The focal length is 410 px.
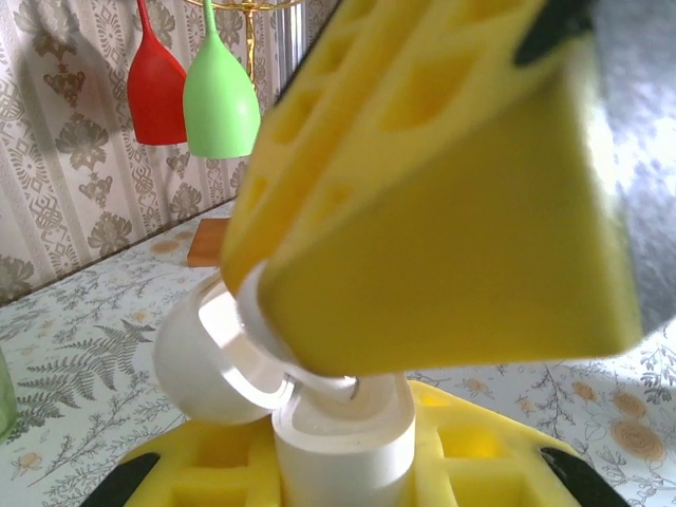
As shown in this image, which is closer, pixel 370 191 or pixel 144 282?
pixel 370 191

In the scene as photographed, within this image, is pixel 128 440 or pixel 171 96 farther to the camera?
pixel 171 96

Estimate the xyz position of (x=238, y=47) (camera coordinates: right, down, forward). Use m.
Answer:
(-0.180, -0.360, 0.711)

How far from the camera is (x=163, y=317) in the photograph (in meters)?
0.48

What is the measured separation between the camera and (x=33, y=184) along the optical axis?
0.49 meters

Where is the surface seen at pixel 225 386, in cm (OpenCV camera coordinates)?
(-1.4, 1.6, 5.0)

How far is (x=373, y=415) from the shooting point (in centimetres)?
5.6

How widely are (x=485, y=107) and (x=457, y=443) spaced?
56mm

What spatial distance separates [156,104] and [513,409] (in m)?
0.50

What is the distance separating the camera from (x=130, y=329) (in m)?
0.46

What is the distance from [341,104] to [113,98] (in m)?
0.61

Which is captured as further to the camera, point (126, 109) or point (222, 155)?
point (126, 109)

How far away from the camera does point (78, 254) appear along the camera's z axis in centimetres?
56.5

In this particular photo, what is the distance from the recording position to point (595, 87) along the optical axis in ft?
0.09

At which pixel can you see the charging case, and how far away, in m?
[343,449], 0.052 m

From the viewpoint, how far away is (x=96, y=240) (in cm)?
58.2

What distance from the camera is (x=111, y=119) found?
556mm
